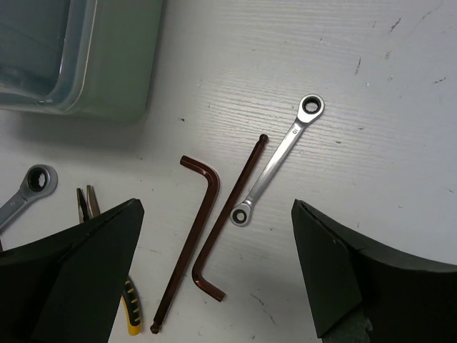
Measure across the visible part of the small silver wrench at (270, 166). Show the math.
Actual size ≈ 13.9 cm
Edges: (233, 223), (318, 96)
Size in pixels = √((318 − 233)² + (223 − 96)²) = 153 px
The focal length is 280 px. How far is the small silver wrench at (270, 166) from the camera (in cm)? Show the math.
Depth = focal length × actual size / size in pixels = 280 × 13.9 / 153 = 25.4 cm
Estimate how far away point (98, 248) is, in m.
0.100
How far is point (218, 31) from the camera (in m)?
0.278
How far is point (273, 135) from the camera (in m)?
0.261
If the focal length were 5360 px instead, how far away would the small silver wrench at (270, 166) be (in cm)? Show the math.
Depth = focal length × actual size / size in pixels = 5360 × 13.9 / 153 = 487.0 cm
